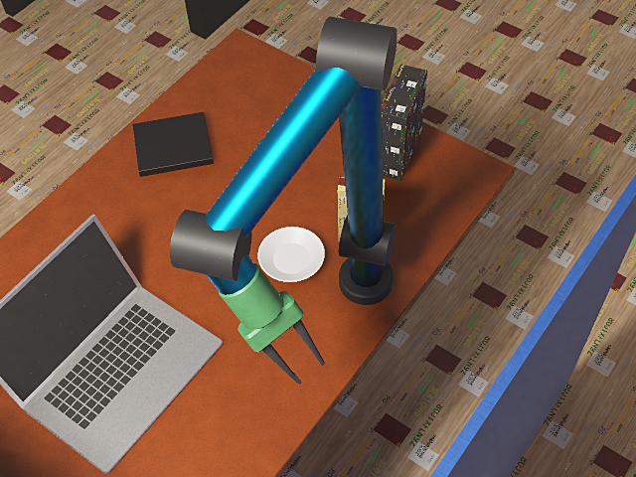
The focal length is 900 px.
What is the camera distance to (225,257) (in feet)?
4.112

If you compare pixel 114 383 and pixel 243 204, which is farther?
pixel 114 383

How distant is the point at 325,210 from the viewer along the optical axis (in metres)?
2.017

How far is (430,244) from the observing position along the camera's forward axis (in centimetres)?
195.4

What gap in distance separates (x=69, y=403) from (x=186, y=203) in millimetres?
530

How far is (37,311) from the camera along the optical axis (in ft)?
5.635

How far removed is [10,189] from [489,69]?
1777 millimetres

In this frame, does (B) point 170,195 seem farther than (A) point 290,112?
Yes

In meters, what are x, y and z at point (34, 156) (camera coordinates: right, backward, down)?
(-0.999, -3.168, -0.289)

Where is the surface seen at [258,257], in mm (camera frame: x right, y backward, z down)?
(-126, -1921, 41)

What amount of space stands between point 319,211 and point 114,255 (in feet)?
1.532

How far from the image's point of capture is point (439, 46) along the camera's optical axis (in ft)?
11.266

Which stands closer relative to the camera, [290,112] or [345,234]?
[290,112]

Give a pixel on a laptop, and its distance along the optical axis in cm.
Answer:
(95,348), 181.5 cm

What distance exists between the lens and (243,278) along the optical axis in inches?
51.25

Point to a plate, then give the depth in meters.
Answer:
[291, 254], 1.944 meters

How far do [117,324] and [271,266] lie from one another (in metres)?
0.342

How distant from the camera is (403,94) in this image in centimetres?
192.8

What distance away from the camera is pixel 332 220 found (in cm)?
200.0
